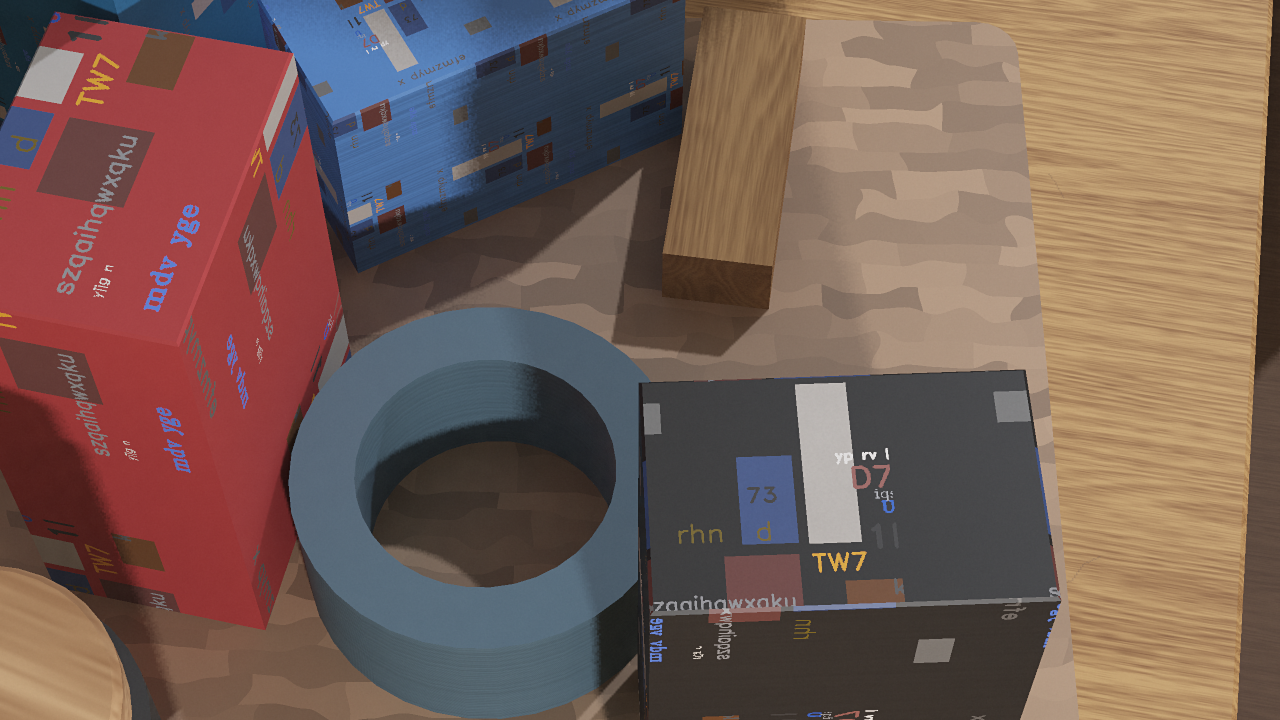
(1) Tell me whether the box near [841, 548] is closer to the camera than the block near [734, 159].
Solution: yes
(2) depth of pixel [331, 368] relative to pixel [832, 607], how much more
Answer in millimeters. Digits only.
Solution: 193
(3) What distance separates pixel [181, 521] from the camera, in millimeters? Digits only.
Solution: 646
(4) What is the distance between pixel [249, 558] and the block near [734, 159], measured point to point, in millimeters? Digits only.
Solution: 212
